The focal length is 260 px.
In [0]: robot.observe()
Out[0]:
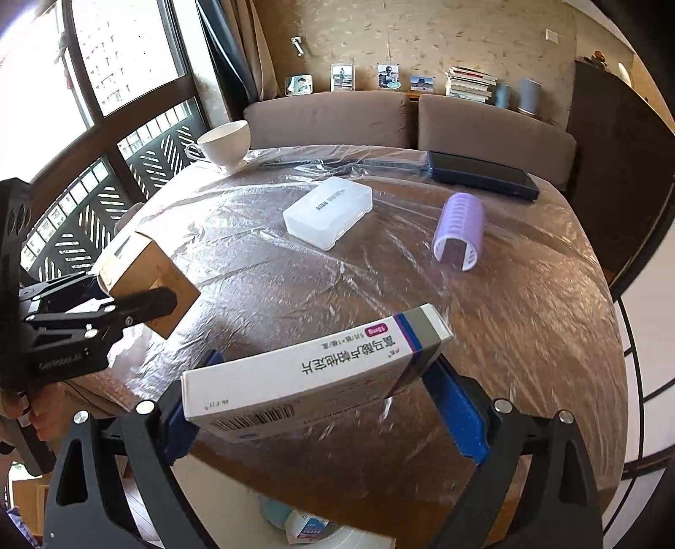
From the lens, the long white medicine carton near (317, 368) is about 3 inches away.
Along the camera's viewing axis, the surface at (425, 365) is 4 inches out.
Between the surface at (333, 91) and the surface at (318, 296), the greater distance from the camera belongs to the surface at (333, 91).
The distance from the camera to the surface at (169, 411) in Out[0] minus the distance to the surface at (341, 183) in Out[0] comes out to -7 inches.
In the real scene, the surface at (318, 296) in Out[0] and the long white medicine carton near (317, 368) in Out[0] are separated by 5 inches, point to point.
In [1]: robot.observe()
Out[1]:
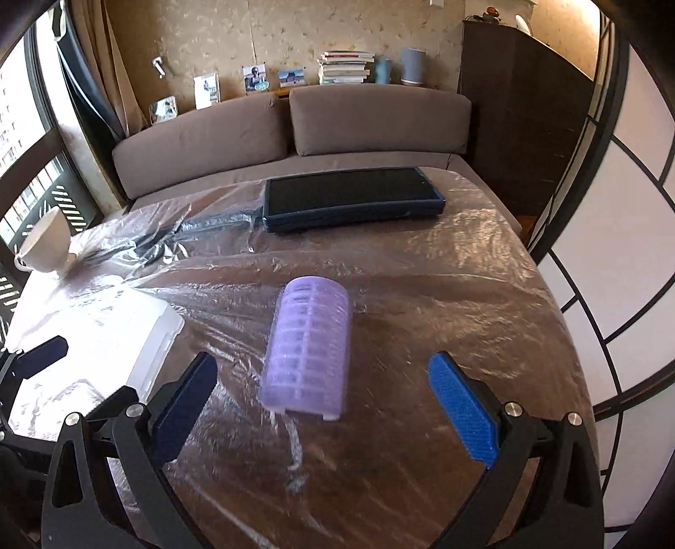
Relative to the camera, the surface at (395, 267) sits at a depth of 7 inches.
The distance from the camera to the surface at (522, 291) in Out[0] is 7 inches.
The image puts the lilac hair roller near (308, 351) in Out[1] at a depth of 4 inches.
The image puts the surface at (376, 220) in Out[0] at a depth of 10 inches.
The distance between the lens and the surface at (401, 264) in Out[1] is 7 inches.
